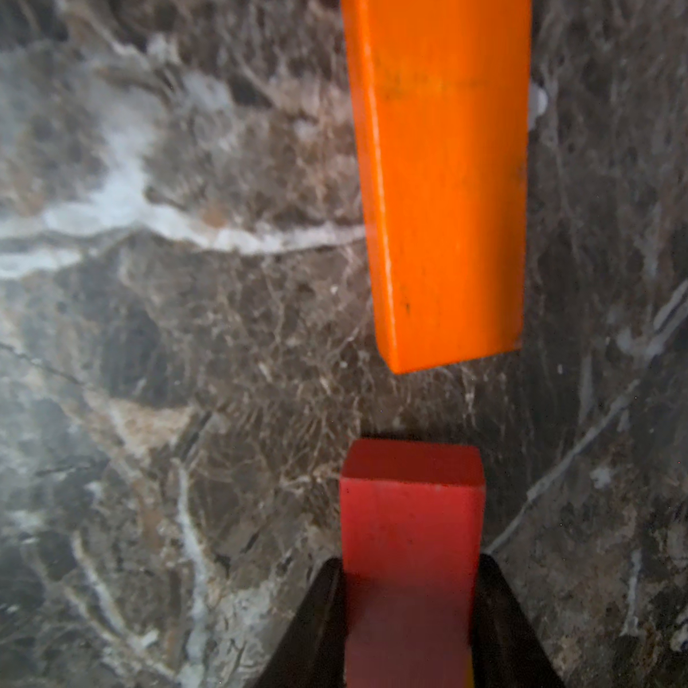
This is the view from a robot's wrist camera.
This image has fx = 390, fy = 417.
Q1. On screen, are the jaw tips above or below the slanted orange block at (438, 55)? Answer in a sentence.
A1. In the camera image, the jaw tips are below the slanted orange block at (438, 55).

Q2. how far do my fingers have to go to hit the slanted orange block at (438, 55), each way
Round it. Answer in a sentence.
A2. The three-part move needed to put the fingertips on the slanted orange block at (438, 55) is 0.01m to the right, 0.10m up and 0.01m forward.

